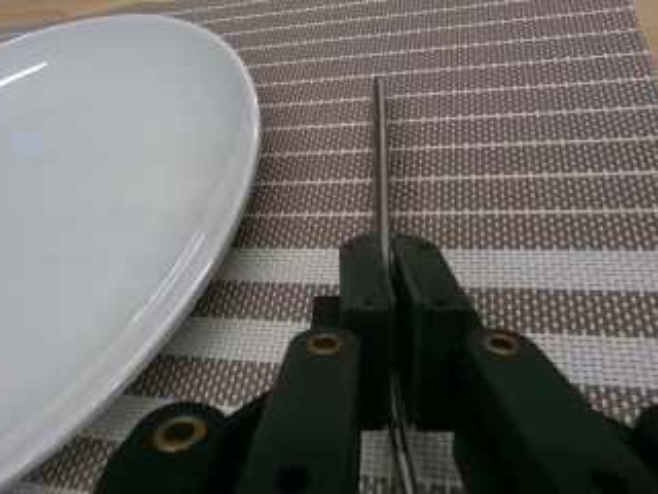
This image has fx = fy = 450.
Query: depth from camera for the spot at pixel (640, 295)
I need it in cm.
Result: 10.0 centimetres
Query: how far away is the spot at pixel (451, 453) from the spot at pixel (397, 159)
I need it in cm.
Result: 8.9 centimetres
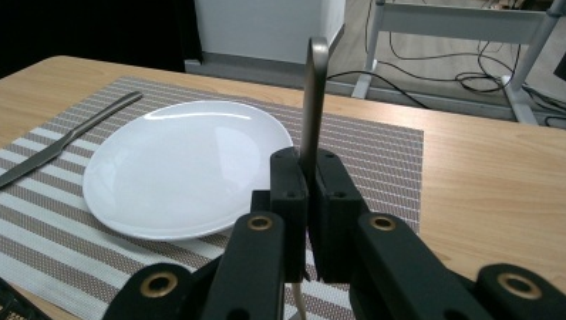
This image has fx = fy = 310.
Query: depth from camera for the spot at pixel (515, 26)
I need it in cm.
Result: 145.3 centimetres
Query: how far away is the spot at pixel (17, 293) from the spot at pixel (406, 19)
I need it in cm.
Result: 178.3 centimetres
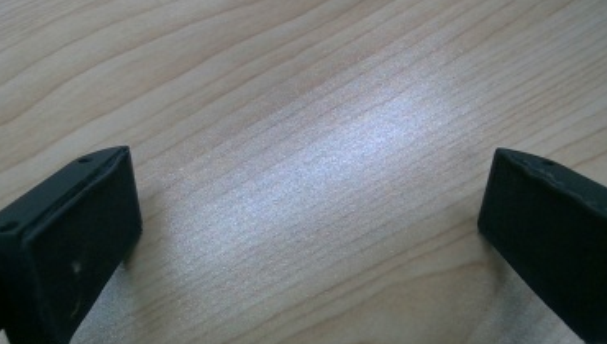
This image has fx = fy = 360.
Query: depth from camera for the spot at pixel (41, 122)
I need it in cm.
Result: 10.6 centimetres
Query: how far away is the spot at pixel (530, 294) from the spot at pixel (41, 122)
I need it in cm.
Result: 15.3 centimetres
